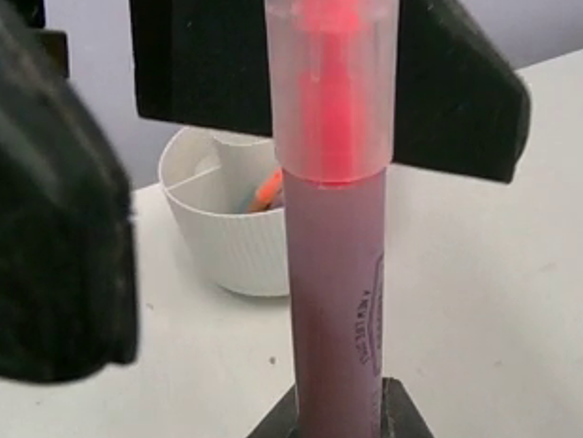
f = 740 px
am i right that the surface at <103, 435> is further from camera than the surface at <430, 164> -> Yes.
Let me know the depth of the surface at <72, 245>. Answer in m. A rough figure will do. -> It's about 0.04 m away.
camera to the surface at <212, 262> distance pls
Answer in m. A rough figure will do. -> That's 0.53 m.
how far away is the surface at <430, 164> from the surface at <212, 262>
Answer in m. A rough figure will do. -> It comes to 0.43 m.
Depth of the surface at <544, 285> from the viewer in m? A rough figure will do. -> Roughly 0.51 m from the viewpoint.
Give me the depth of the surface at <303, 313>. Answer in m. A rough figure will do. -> Looks like 0.09 m.
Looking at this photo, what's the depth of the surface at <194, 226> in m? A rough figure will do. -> 0.52 m, roughly.
